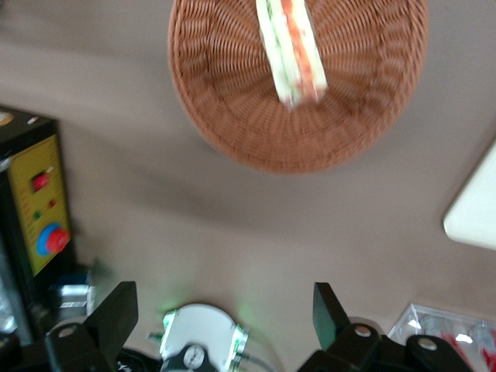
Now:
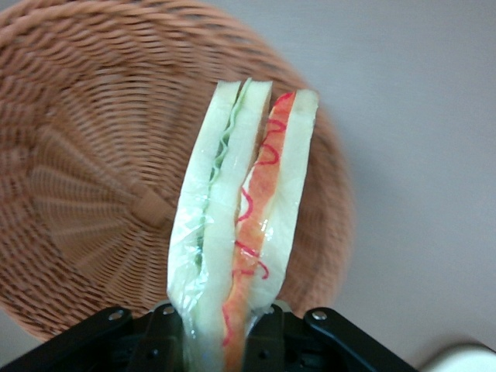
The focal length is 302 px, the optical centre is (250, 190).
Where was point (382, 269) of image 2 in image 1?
[459, 41]
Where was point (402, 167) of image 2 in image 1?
out of view
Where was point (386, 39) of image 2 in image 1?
out of view
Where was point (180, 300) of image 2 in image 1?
moved
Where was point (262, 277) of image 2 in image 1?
moved
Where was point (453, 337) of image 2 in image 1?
out of view
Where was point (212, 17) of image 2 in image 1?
out of view
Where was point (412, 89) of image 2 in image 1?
out of view
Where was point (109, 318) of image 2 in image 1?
on the gripper
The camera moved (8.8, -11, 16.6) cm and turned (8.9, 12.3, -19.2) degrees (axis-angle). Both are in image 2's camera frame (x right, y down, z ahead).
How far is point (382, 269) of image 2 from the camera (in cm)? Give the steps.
Match in image 1: (459, 41)
Lens distortion: small
With the camera's turn undone = (459, 41) rotated by (-8.9, -12.3, 19.2) degrees = (392, 162)
Parallax in y = 162 - 269 = -107 px
Pixels from centre = 162 - 190 = -28 px
Depth = (focal length * move down - pixels from centre * move ahead) / parallax = (302 * (-11) - (-28) * 16.6) / (-107) = (-3322 - (-464.8)) / (-107) = -2857.2 / (-107) = 26.7 cm
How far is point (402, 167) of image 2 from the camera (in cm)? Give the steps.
Match in image 1: out of view, so can't triangulate
Estimated depth ~ 23.4 cm
